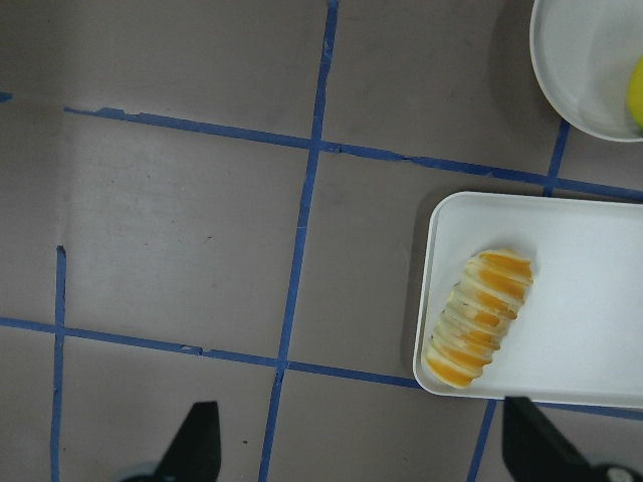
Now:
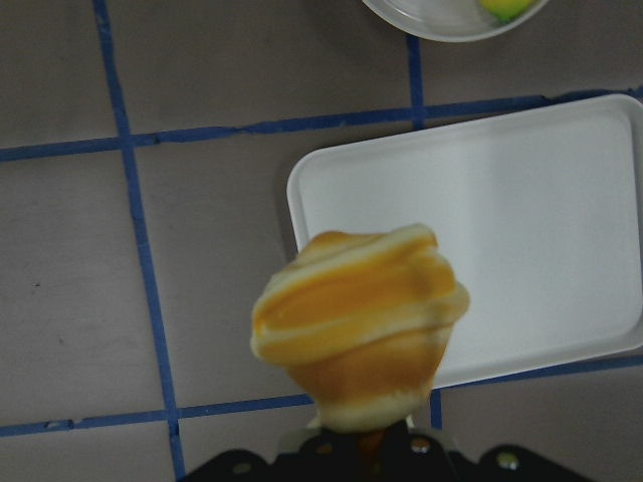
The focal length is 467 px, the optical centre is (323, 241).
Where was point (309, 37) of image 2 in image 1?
[484, 101]
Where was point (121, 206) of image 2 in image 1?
[295, 193]
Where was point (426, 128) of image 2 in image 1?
[555, 196]
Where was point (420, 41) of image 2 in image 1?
[571, 128]
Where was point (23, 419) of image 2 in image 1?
[165, 337]
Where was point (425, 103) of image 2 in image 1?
[558, 176]
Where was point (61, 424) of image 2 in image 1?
[193, 349]
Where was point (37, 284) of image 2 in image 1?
[210, 236]
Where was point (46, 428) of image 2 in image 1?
[180, 349]
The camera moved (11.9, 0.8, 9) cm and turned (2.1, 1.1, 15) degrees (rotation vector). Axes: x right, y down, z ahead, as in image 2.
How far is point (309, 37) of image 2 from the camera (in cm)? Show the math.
Same point in image 1: (484, 101)
Lens distortion: small
Without the rotation = (484, 101) rotated by (-2.1, -1.1, -15) degrees = (434, 85)
Shift in x = 434 - 309 = 125 px
Pixels from centre = 434 - 323 = 111 px
Depth = (focal length * move right - pixels from centre * move ahead) / shift = (467 * 11.9 - 111 * 9) / 125 = (5557.3 - 999) / 125 = 4558.3 / 125 = 36.5 cm
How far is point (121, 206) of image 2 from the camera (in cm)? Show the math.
Same point in image 1: (295, 193)
Lens distortion: small
Without the rotation = (295, 193) rotated by (-2.1, -1.1, -15) degrees = (277, 220)
Shift in x = 277 - 121 = 156 px
Pixels from centre = 277 - 323 = -46 px
Depth = (focal length * move right - pixels from centre * move ahead) / shift = (467 * 11.9 - (-46) * 9) / 156 = (5557.3 - (-414)) / 156 = 5971.3 / 156 = 38.3 cm
